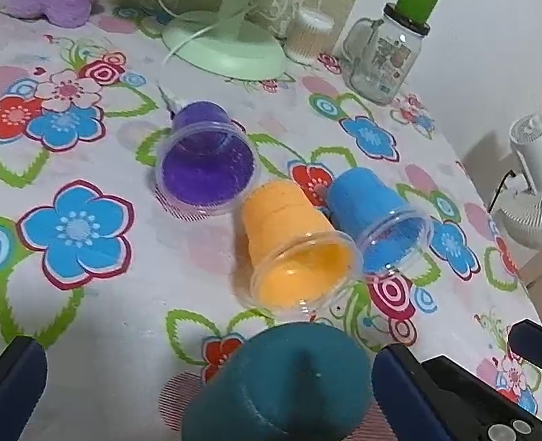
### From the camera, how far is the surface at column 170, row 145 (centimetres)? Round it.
Roughly 30 centimetres.

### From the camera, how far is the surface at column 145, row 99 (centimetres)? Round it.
Roughly 41 centimetres.

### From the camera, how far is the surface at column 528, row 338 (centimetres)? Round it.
Roughly 19 centimetres.

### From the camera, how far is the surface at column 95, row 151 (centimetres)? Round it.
Roughly 34 centimetres.

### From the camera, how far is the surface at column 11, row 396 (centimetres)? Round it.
Roughly 8 centimetres.

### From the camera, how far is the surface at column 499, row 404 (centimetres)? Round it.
Roughly 11 centimetres.

